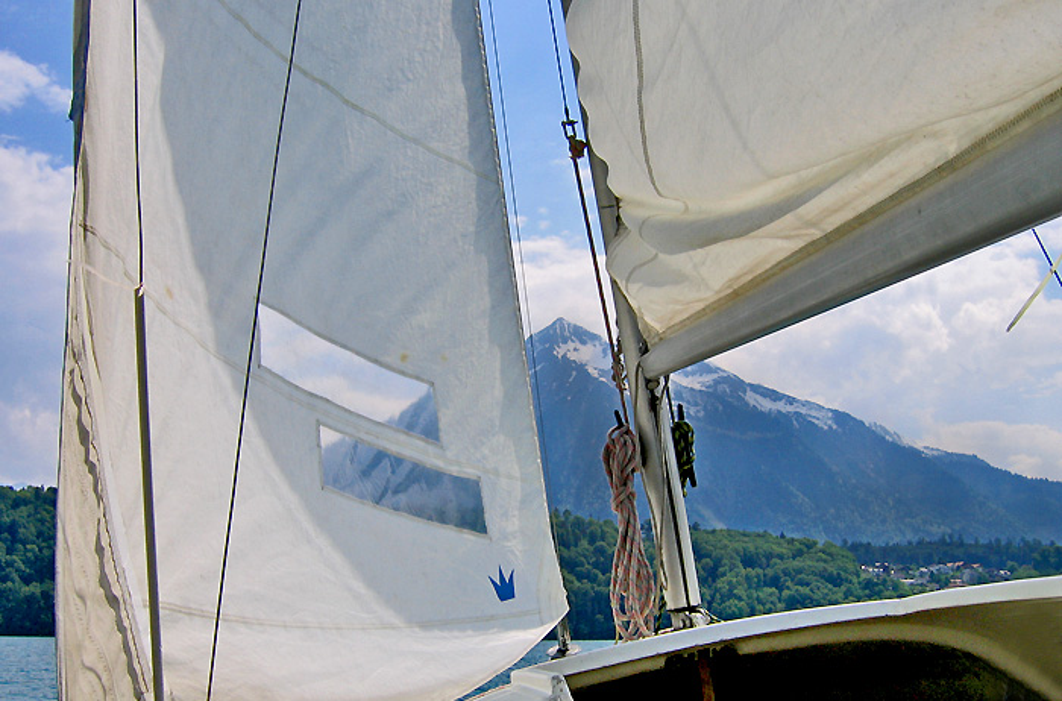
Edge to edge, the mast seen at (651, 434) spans 0.07 m.
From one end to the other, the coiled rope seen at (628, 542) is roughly 0.49 m.
